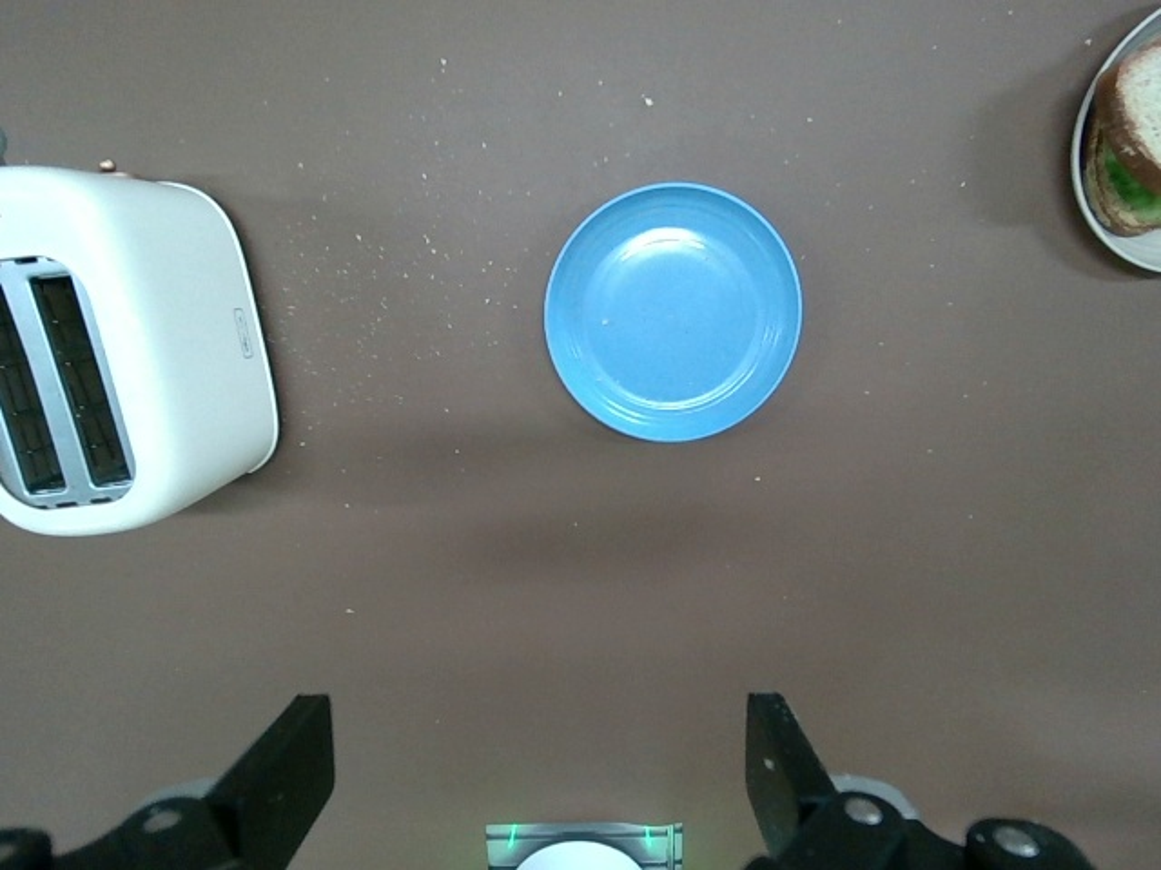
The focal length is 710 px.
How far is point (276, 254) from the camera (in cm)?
55.2
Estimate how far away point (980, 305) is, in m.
0.563
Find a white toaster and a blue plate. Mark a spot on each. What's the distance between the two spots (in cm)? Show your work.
White toaster: pixel (138, 406), depth ~ 41.8 cm
Blue plate: pixel (675, 298), depth ~ 55.4 cm
Difference in the image plane ~ 35.1 cm
Depth difference = 55.4 - 41.8 = 13.6 cm
Distance = sqrt(difference in the image plane**2 + depth difference**2) = sqrt(35.1**2 + 13.6**2) = 37.6 cm
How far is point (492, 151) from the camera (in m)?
0.534
